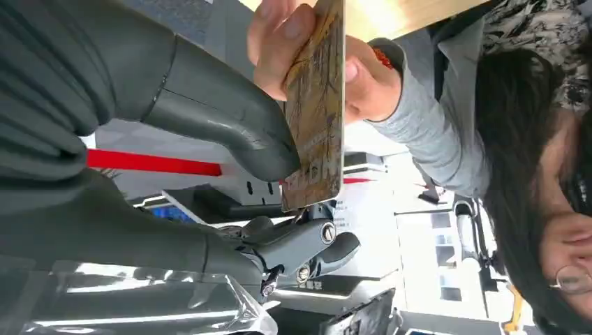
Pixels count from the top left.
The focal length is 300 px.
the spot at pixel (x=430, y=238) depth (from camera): 171.6 in
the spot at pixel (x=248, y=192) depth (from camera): 40.8 in
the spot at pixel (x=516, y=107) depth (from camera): 20.9 in
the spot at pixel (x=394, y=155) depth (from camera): 197.4 in
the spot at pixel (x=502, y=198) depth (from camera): 21.6 in
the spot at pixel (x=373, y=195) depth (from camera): 187.8 in
